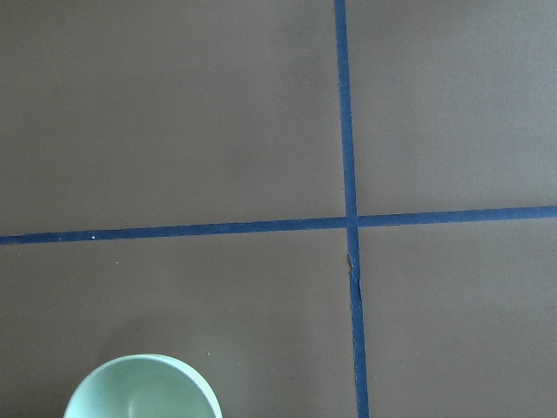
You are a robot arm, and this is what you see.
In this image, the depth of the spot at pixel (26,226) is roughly 40.8 centimeters.
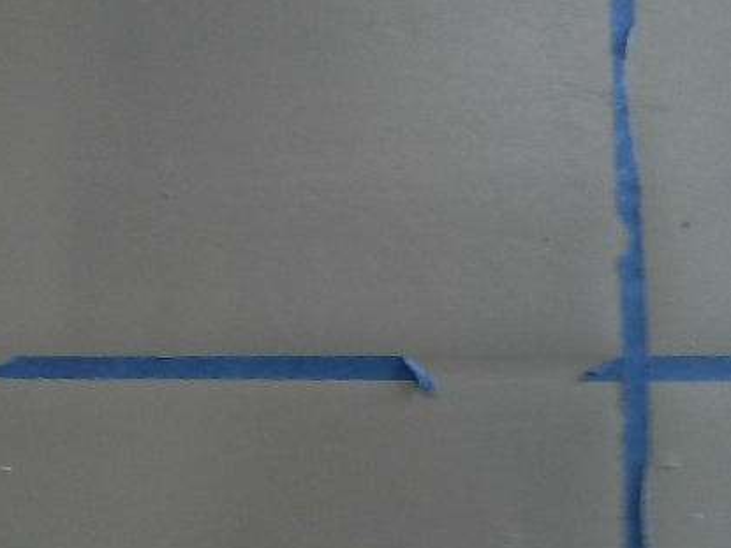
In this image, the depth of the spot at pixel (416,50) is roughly 35.9 centimeters.
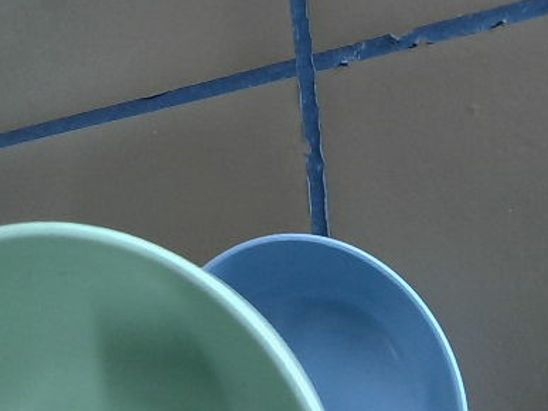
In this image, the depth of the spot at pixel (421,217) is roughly 30.9 centimeters.
